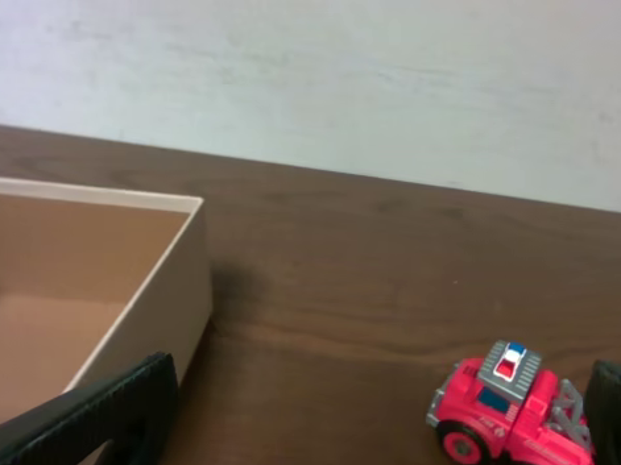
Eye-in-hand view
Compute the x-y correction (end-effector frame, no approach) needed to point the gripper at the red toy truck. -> 7.2 cm to the right, 11.5 cm down.
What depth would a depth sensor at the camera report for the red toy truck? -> 23.5 cm.
